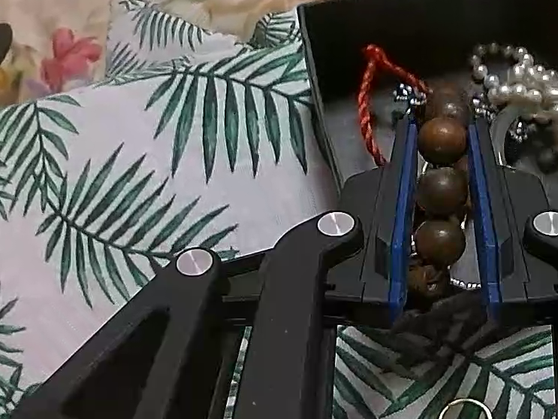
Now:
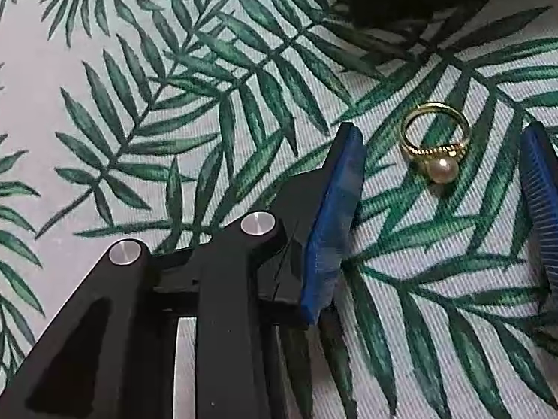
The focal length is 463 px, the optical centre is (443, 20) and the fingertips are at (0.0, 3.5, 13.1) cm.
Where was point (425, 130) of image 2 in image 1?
[456, 416]
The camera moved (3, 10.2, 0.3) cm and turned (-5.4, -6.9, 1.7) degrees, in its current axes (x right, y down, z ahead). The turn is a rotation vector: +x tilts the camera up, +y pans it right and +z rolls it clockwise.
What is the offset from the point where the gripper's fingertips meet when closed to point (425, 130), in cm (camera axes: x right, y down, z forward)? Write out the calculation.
Same point in image 1: (456, 416)
Lens distortion: too large to triangulate
Estimated depth ≈ 13.3 cm
Right of the camera = (x - centre x) · depth / focal length = (425 - 443) · 13.3 / 463 = -0.5 cm
Down from the camera = (y - centre y) · depth / focal length = (130 - 20) · 13.3 / 463 = 3.2 cm
Offset = (right, down, depth) - fingertips = (-0.5, 3.2, 13.3) - (0.0, 3.5, 13.1) = (-0.5, -0.3, 0.2) cm
Between the fingers? yes
